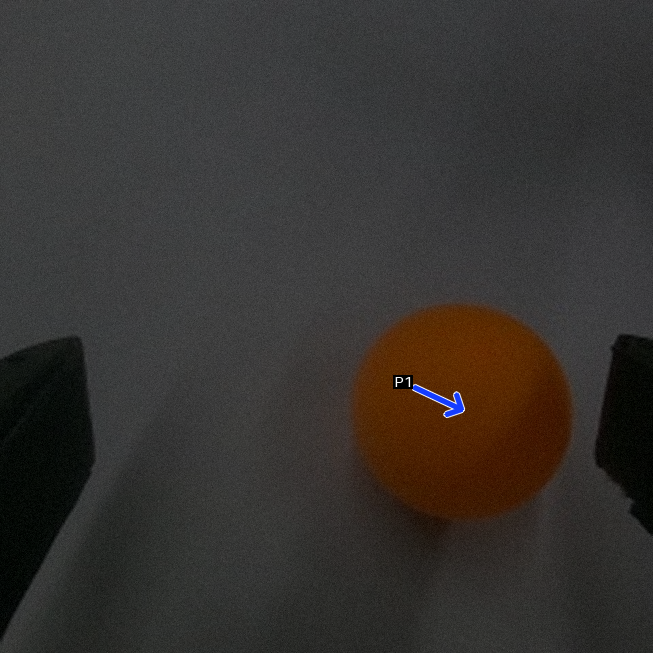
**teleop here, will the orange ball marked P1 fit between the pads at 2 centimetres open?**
no

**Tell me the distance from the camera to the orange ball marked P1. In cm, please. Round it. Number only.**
10

